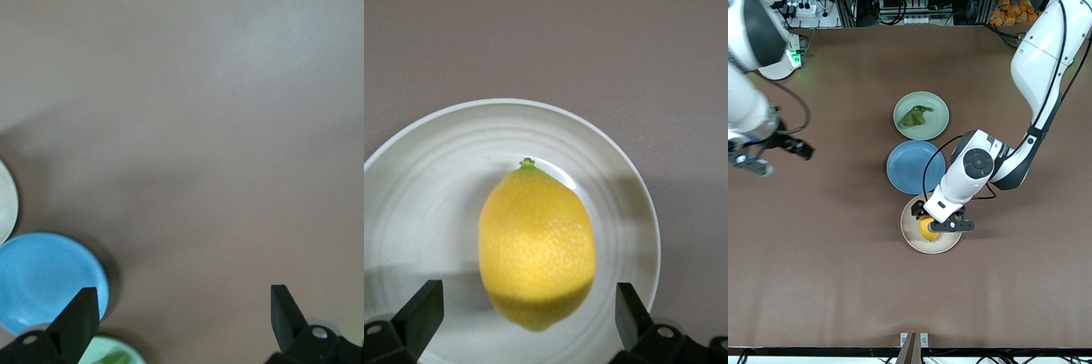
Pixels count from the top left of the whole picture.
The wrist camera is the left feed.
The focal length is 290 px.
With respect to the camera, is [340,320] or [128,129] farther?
[340,320]

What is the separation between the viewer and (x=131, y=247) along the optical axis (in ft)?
1.57

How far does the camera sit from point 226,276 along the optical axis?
482 millimetres

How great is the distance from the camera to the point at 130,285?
495 millimetres

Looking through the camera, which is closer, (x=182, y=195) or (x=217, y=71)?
(x=217, y=71)

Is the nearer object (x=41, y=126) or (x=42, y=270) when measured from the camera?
(x=41, y=126)

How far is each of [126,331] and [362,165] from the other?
1.568 feet

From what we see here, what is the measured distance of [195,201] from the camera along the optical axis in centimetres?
45.7

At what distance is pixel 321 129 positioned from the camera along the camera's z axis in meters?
0.42

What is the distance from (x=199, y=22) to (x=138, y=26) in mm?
83

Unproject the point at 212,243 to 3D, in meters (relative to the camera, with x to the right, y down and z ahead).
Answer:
(0.050, 0.100, 0.471)

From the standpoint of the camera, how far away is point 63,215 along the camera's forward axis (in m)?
0.47

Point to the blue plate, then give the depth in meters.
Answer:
(40, 281), 0.494 meters

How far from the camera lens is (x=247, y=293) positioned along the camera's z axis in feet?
1.60

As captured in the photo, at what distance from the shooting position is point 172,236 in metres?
0.47

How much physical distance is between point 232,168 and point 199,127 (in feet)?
0.26

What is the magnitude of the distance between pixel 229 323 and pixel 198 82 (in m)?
0.40

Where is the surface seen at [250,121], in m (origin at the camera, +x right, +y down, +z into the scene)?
(0.101, -0.089, 0.426)
